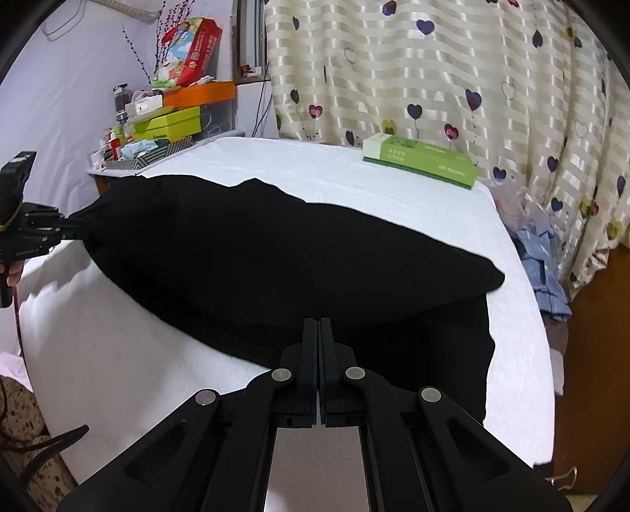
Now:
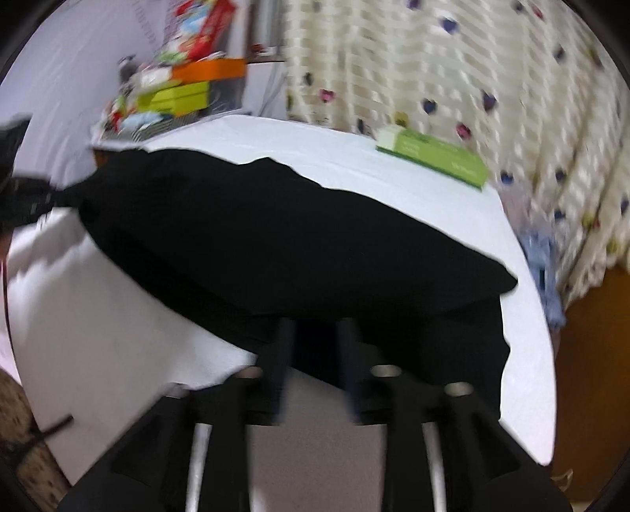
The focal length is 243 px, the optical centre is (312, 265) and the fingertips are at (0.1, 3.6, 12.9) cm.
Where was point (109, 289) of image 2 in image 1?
[112, 308]
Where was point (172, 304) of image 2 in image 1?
[168, 320]
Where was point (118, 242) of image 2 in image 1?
[120, 266]
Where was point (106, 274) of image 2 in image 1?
[110, 295]
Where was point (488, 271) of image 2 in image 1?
[474, 270]
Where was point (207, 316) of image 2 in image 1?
[201, 328]
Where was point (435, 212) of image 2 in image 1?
[421, 217]
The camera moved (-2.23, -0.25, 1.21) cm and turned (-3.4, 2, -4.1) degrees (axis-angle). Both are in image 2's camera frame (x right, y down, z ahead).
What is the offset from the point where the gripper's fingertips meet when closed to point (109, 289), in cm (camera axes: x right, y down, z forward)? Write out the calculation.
In image 1: (112, 308)
Lens distortion: too large to triangulate
Depth by eye ~ 14.6 cm
Right of the camera ~ -16.7 cm
Down from the camera ~ 2.0 cm
From the fingertips = (right, down, depth) - fingertips = (-16.7, 2.0, 14.6) - (0.1, 3.6, 12.9) = (-16.8, -1.6, 1.7) cm
Is that point where the fingertips would close? no
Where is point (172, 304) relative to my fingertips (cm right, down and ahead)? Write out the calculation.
In image 1: (168, 320)
Lens distortion: too large to triangulate
Depth by eye ~ 14.4 cm
Right of the camera ~ -9.6 cm
Down from the camera ~ 2.7 cm
From the fingertips = (right, down, depth) - fingertips = (-9.6, 2.7, 14.4) - (0.1, 3.6, 12.9) = (-9.7, -0.9, 1.5) cm
Is that point where the fingertips would close? no
